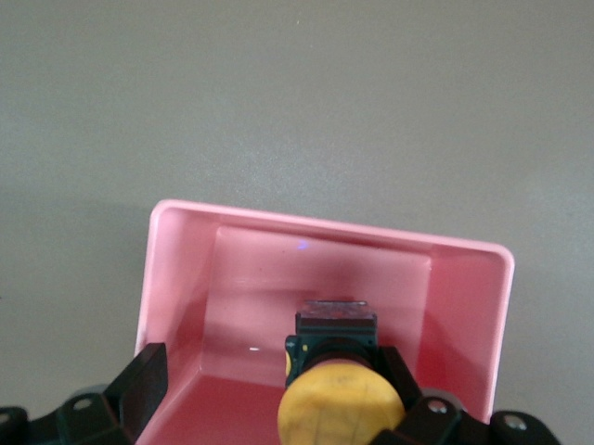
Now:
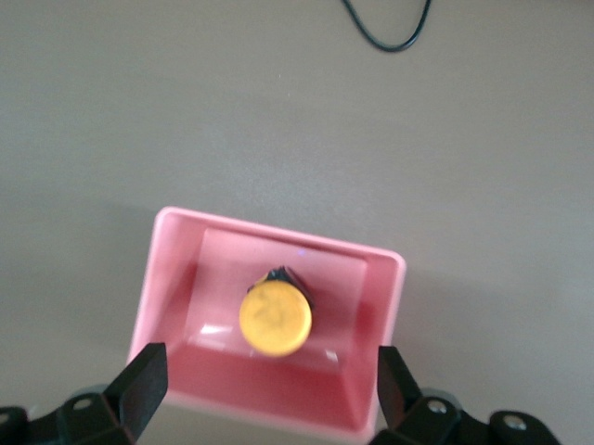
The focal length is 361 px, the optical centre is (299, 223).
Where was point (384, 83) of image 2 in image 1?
[435, 22]
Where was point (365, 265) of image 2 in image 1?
[429, 262]
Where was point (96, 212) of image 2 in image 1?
[73, 216]
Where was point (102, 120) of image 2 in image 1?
[70, 96]
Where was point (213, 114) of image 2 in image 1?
[215, 78]
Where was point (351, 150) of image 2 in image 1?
[397, 113]
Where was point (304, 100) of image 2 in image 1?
[332, 52]
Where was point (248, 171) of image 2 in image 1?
[265, 150]
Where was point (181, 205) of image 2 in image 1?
[181, 197]
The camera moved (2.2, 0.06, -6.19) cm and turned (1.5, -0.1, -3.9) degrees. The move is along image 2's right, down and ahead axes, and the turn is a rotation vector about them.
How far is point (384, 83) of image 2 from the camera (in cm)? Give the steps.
Same point in image 1: (435, 22)
Lens distortion: small
With the camera's turn undone = (435, 22) rotated by (-1.5, 0.1, 3.9) degrees = (447, 44)
Shift in x = 447 − 384 = 63 px
Pixels from centre = 447 − 299 = 148 px
Depth = (focal length × move right − pixels from centre × move ahead) ÷ shift = (361 × 2.2 − 148 × (-6.19)) ÷ 63 = (794.2 − (-916.12)) ÷ 63 = 1710.32 ÷ 63 = 27.1 cm
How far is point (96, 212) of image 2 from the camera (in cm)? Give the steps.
Same point in image 1: (73, 216)
Lens distortion: small
With the camera's turn undone = (73, 216) rotated by (-1.5, 0.1, 3.9) degrees = (75, 210)
Shift in x = 75 − 96 = -21 px
Pixels from centre = 75 − 299 = -224 px
Depth = (focal length × move right − pixels from centre × move ahead) ÷ shift = (361 × 2.2 − (-224) × (-6.19)) ÷ (-21) = (794.2 − 1386.56) ÷ (-21) = -592.36 ÷ (-21) = 28.2 cm
